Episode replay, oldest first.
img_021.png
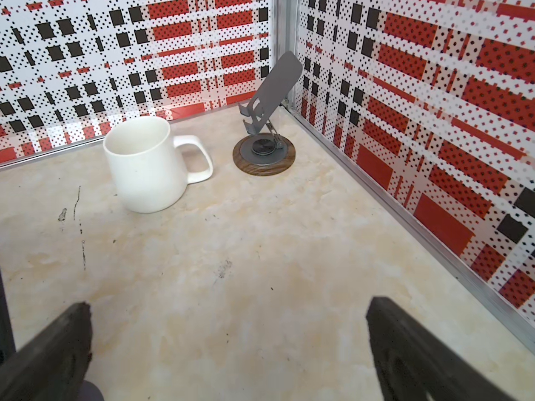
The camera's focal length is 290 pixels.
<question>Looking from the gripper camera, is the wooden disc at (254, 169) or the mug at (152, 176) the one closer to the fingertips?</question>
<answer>The mug.</answer>
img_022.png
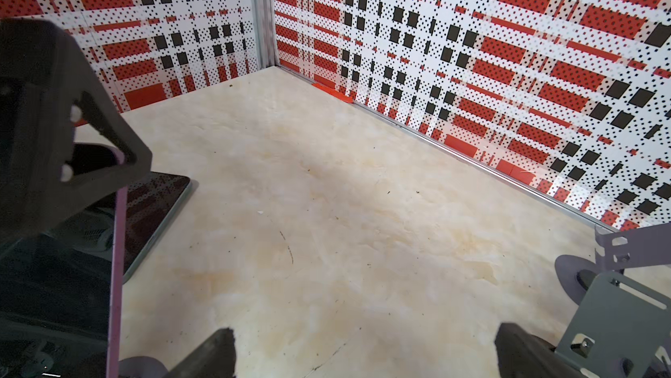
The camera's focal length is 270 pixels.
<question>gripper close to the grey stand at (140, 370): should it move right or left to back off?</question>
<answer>Right.</answer>
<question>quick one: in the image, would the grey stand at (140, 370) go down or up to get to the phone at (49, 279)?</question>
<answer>Up.</answer>
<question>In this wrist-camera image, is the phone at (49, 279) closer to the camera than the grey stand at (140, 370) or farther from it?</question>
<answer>Closer.</answer>
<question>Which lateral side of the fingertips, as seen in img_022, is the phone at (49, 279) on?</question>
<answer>Left.</answer>
